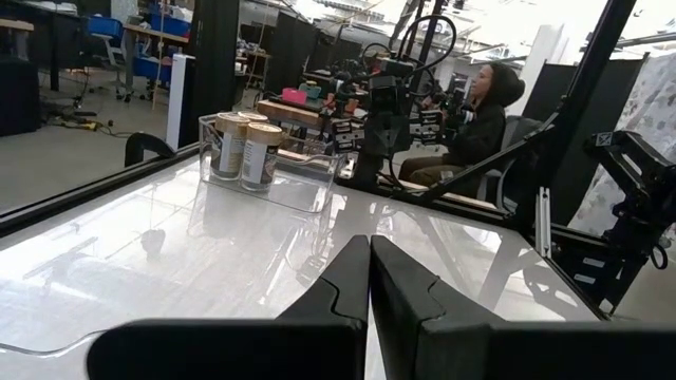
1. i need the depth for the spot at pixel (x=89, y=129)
The camera is 3.350m from the spot at pixel (x=89, y=129).
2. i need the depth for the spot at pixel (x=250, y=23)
The camera is 4.279m from the spot at pixel (x=250, y=23).
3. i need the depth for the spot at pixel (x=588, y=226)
The camera is 2.794m from the spot at pixel (x=588, y=226).
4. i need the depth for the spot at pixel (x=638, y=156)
The camera is 0.761m from the spot at pixel (x=638, y=156).
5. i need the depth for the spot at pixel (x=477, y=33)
The camera is 4.477m from the spot at pixel (x=477, y=33).
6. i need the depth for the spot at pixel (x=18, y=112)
The camera is 2.784m from the spot at pixel (x=18, y=112).
